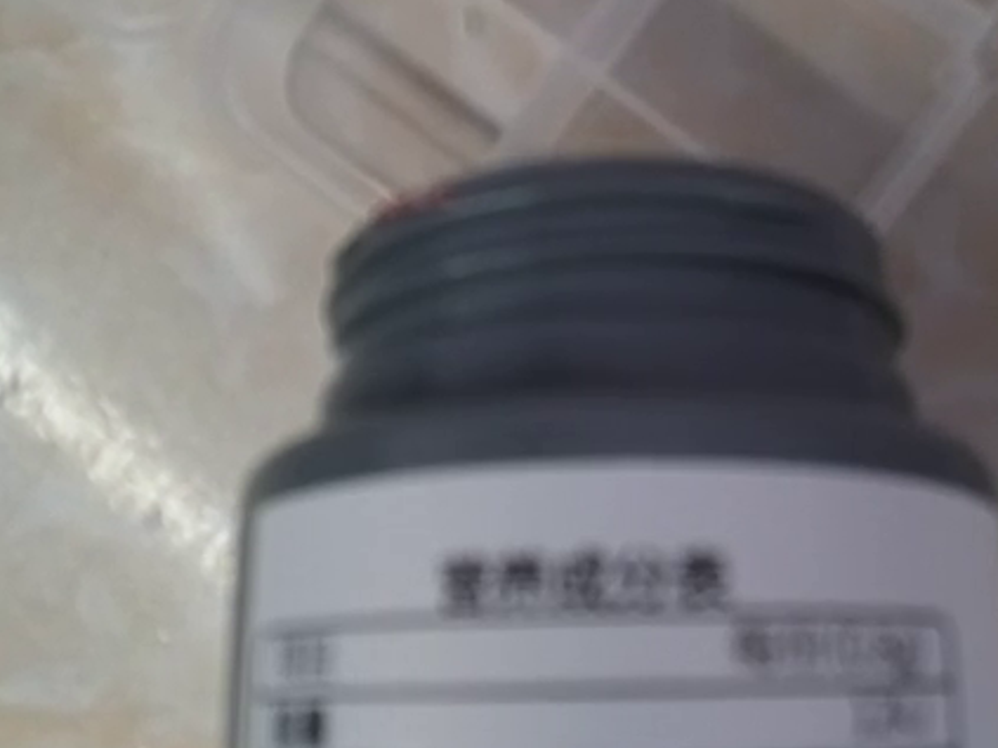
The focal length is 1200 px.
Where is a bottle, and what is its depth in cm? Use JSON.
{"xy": [621, 569], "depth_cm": 5.5}
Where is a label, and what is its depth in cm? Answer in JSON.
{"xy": [553, 654], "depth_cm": 5.3}
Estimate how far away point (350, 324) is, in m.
0.077
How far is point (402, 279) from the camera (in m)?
0.073
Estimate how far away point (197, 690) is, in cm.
14.2
